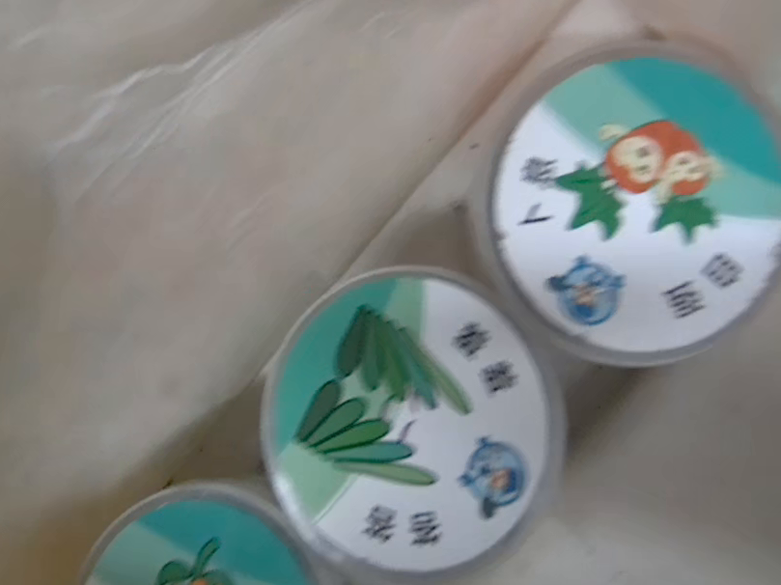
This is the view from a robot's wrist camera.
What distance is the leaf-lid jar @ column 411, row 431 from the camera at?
Approx. 18.1 cm
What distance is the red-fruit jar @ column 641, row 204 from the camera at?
Approx. 16.9 cm
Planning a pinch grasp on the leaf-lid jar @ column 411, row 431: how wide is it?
Approx. 8.2 cm
